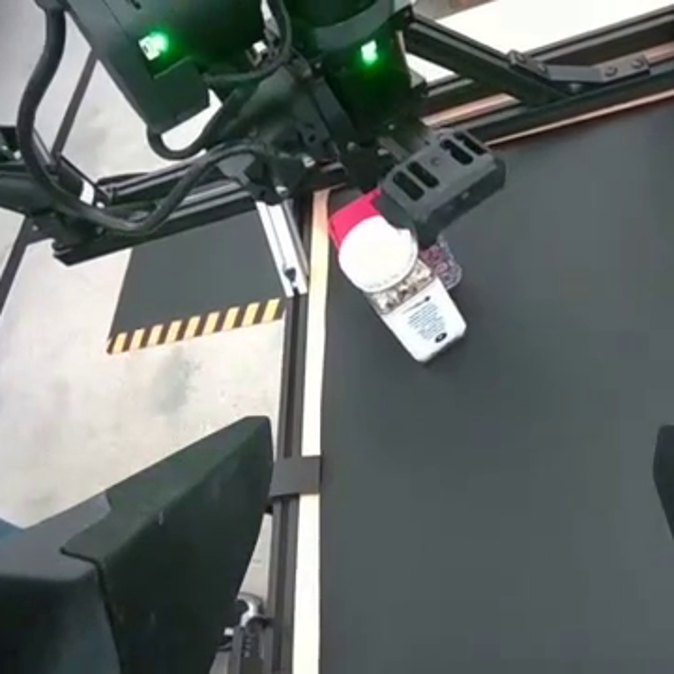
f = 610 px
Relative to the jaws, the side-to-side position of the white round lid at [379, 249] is 3 cm to the left.
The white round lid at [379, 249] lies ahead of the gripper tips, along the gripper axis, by 25 cm.
